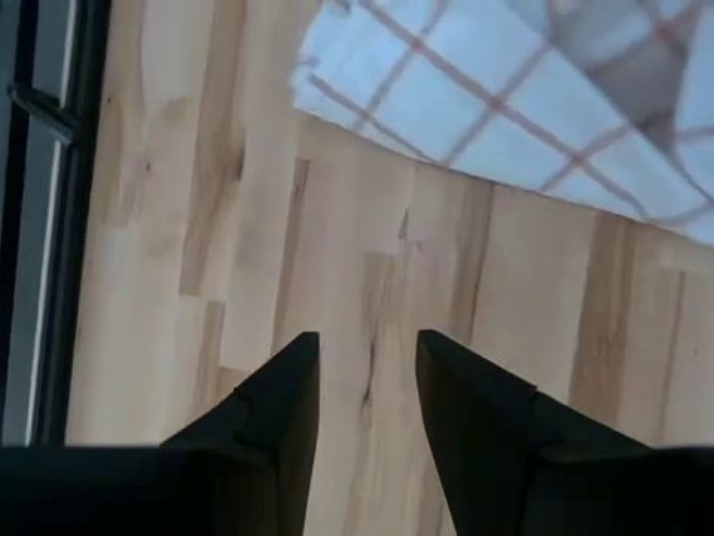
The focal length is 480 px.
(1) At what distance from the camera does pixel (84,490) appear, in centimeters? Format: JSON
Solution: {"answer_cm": 3.3}
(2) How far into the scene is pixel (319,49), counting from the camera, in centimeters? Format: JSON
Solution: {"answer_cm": 37.8}
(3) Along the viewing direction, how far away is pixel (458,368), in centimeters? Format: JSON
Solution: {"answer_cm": 8.6}
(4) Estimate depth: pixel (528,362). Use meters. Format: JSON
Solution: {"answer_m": 0.351}
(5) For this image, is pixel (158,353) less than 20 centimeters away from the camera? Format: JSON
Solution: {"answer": false}
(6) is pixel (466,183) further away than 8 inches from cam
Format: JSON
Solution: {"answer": true}
